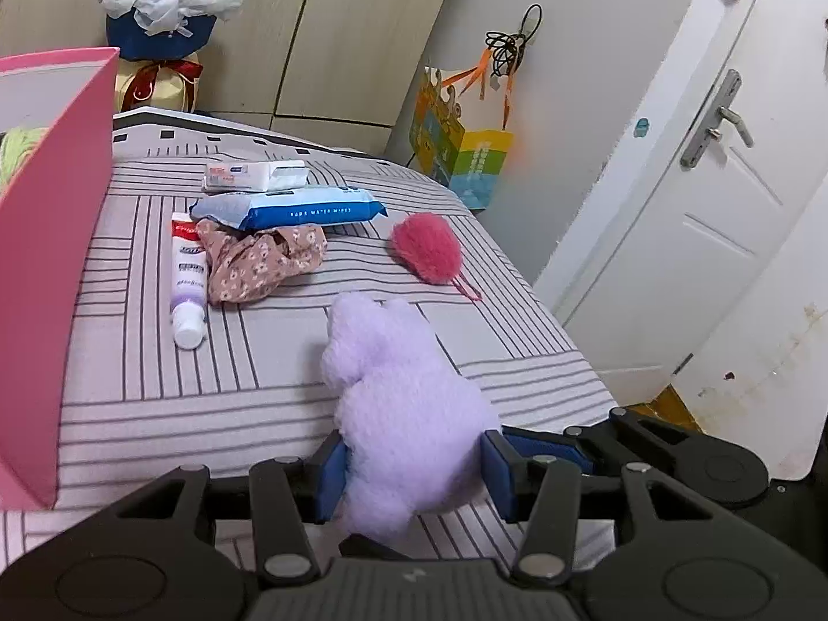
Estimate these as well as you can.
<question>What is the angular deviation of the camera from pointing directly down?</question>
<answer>54°</answer>
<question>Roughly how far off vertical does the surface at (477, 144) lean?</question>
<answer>8°</answer>
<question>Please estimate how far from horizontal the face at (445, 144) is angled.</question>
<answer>73°</answer>
